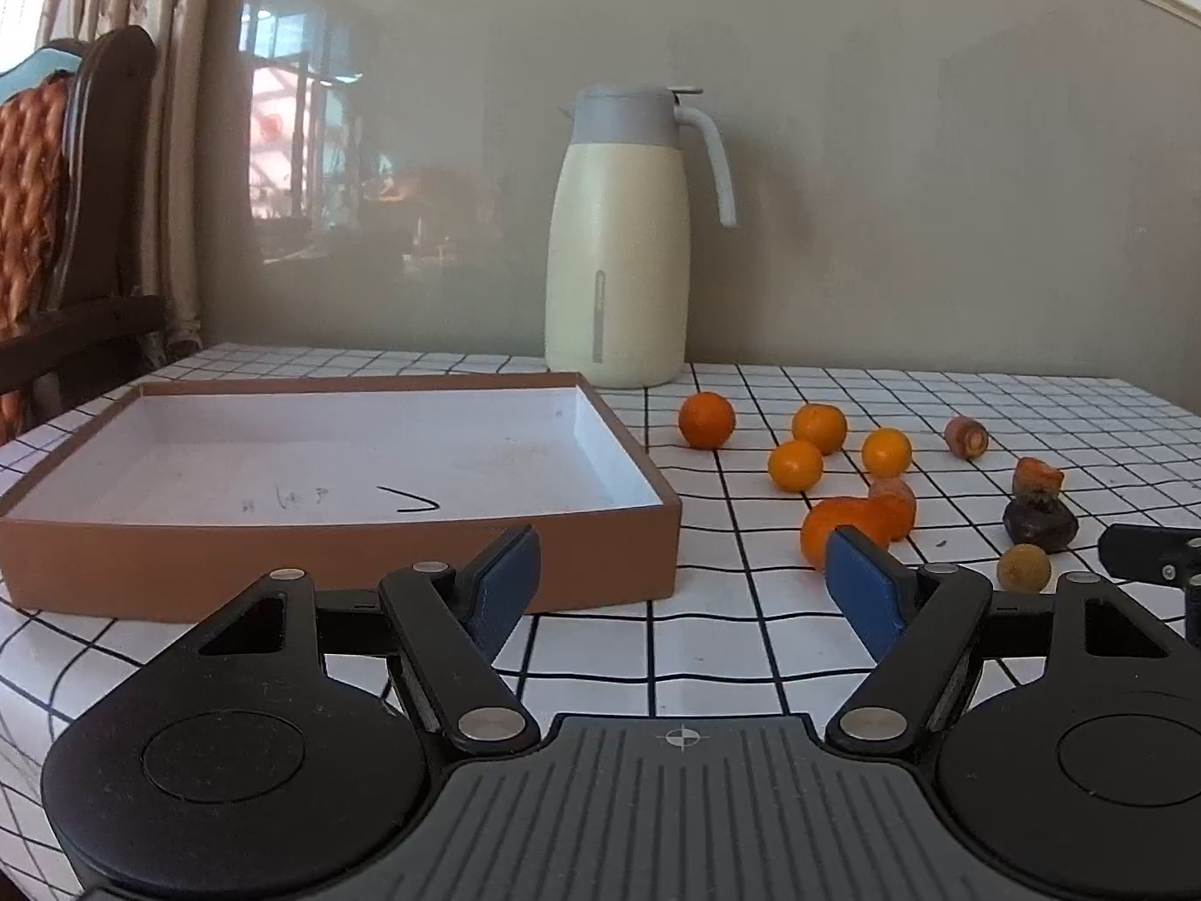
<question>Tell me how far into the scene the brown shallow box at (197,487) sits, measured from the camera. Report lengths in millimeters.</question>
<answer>~314 millimeters</answer>
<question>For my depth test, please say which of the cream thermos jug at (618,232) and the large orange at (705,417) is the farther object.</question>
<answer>the cream thermos jug</answer>
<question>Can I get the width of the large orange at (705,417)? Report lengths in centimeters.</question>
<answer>~4.0 centimeters</answer>
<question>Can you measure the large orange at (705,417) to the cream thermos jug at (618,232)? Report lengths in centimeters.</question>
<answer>~19.8 centimeters</answer>
